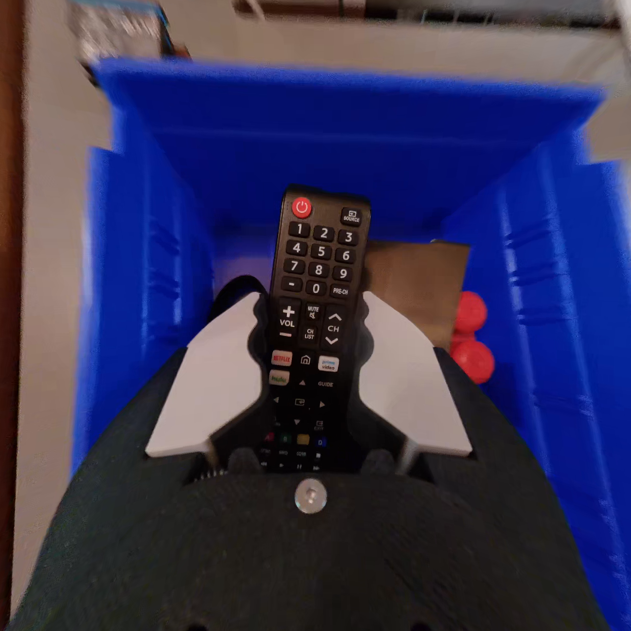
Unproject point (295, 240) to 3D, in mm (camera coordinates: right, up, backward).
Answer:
(-9, 35, -123)

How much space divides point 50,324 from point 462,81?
10.56 inches

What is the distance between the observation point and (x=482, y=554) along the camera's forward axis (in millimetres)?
43

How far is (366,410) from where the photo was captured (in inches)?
2.77

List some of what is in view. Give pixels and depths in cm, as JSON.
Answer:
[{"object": "black remote control", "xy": [319, 269], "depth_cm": 12.5}, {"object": "blue bin", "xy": [341, 112], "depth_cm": 11.9}, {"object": "dark flat card", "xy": [416, 290], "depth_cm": 17.0}]

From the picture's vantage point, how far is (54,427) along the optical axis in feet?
0.551

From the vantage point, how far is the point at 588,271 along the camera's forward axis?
0.406 feet

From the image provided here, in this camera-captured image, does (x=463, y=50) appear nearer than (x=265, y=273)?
No

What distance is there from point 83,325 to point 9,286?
174 mm

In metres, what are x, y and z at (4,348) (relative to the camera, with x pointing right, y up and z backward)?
(-0.208, -0.022, -0.177)

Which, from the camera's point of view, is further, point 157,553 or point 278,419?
point 278,419

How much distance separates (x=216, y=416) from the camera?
2.71 inches

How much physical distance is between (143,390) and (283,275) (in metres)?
0.073

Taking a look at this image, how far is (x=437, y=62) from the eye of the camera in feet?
0.787

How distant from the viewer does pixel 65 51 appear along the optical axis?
0.202 meters

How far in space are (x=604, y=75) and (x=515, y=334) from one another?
31.4 centimetres

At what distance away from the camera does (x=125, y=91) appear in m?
0.102

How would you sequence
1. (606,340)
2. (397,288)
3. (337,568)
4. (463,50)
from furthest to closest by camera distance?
(463,50) → (397,288) → (606,340) → (337,568)
